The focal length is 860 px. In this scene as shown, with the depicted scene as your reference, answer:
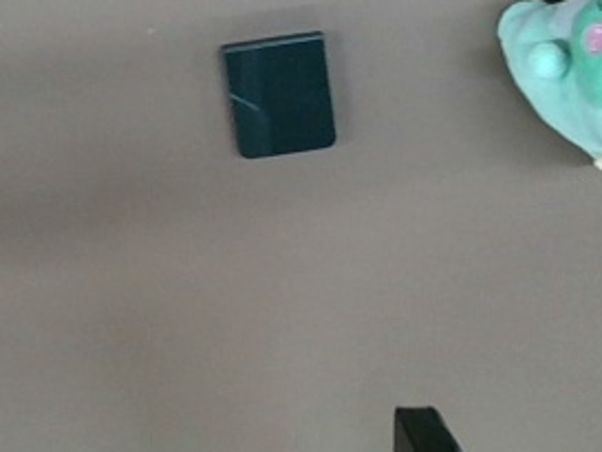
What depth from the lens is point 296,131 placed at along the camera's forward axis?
2.003 feet

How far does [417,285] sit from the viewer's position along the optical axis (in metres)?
0.676

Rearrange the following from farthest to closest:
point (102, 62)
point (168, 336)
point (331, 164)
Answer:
point (168, 336)
point (331, 164)
point (102, 62)

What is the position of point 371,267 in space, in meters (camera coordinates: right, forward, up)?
(0.052, 0.668, -0.030)

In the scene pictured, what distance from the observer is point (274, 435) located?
720 millimetres

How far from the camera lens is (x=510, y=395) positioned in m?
0.716

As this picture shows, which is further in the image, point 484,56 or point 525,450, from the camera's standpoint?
point 525,450

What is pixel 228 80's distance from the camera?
23.58 inches

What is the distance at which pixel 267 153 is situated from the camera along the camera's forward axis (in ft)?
2.022

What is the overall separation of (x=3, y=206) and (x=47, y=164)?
5.0 cm

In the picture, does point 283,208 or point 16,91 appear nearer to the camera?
point 16,91

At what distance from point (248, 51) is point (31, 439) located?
0.373 metres

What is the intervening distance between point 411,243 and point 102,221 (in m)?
0.234

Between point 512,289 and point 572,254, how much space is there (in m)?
0.051

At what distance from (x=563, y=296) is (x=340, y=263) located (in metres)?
0.171

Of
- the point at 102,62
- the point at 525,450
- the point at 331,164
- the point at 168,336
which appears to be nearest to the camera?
the point at 102,62

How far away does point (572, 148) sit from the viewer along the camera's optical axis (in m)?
0.640

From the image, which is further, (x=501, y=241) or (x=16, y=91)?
(x=501, y=241)

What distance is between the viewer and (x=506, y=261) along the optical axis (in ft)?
2.204

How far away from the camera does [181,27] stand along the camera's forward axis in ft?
1.938

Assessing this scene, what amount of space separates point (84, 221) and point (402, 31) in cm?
27.4

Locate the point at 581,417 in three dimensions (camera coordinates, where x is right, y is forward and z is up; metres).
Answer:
(0.218, 0.726, -0.148)

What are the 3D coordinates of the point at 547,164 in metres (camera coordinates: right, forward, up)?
(0.178, 0.644, 0.047)
